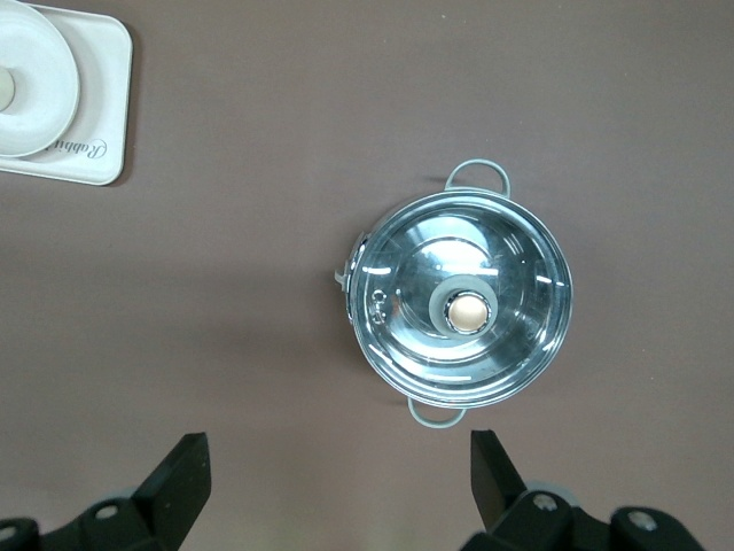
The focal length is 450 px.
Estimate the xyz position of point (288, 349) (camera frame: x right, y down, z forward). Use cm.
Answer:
(-11.6, 10.3, 63.5)

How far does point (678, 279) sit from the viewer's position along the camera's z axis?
59.9 centimetres

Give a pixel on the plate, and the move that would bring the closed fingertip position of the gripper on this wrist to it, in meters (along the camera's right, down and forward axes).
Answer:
[40,86], offset (-0.438, -0.320, 0.437)

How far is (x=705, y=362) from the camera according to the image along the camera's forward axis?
0.611 meters

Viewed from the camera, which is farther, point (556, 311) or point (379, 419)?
point (379, 419)

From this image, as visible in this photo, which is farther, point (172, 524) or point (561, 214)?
point (561, 214)

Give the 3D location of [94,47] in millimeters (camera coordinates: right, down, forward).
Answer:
(-370, -308, 590)

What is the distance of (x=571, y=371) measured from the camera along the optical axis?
2.036ft

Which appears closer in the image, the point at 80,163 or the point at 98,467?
the point at 80,163

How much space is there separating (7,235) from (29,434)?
0.987 ft

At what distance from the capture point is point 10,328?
64.8cm

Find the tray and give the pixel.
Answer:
(98, 115)

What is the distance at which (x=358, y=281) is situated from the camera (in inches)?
19.39

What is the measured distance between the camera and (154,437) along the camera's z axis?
66.1cm

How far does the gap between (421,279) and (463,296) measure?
11.9cm

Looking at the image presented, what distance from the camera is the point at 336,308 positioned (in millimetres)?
625

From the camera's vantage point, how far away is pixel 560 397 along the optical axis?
626mm

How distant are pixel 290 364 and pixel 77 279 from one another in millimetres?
332

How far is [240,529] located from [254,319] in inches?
13.00
